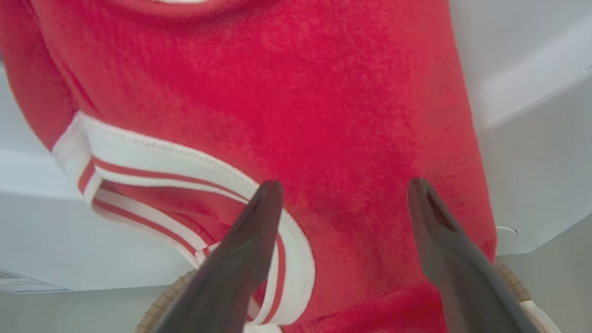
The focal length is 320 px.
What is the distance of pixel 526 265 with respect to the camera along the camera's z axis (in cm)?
40.0

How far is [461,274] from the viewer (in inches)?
2.66

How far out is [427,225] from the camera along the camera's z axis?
8.2 centimetres

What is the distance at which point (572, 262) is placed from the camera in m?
0.394

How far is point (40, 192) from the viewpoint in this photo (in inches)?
9.35

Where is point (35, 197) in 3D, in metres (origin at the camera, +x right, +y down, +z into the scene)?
(-0.173, 0.021, 0.240)

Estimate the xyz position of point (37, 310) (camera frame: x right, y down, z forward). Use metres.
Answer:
(-0.327, 0.183, 0.451)

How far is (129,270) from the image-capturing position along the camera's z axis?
0.382 meters

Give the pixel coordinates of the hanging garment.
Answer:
[331, 72]

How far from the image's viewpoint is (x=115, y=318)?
1.419ft

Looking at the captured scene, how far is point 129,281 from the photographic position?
0.423 metres

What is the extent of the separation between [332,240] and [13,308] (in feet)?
1.654
